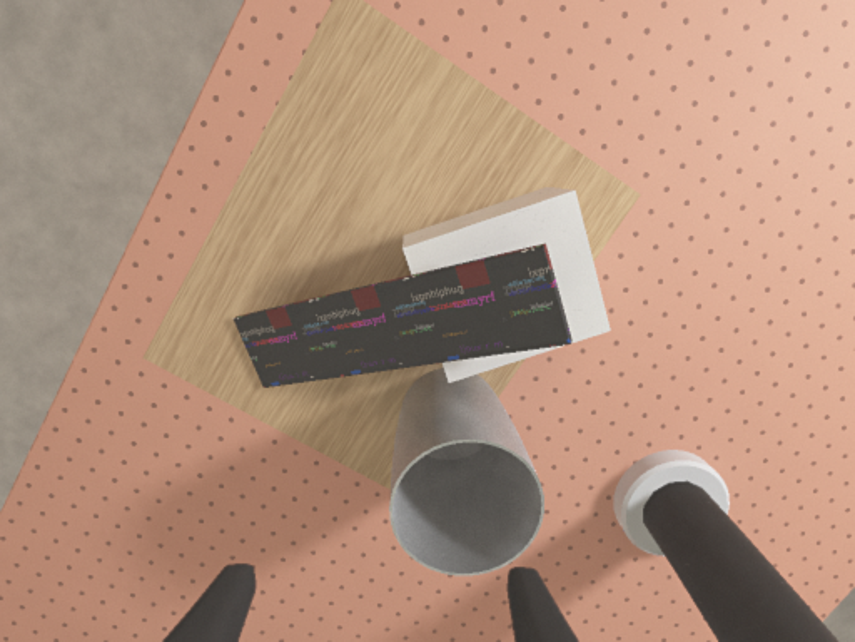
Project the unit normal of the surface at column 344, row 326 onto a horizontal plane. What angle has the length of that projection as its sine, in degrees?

27 degrees

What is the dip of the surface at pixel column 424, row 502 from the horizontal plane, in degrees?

88 degrees

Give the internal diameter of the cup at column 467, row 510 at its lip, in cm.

9 centimeters

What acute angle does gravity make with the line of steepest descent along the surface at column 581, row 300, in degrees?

90 degrees

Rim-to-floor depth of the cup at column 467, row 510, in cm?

12 centimeters

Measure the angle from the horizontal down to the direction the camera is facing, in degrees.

75 degrees

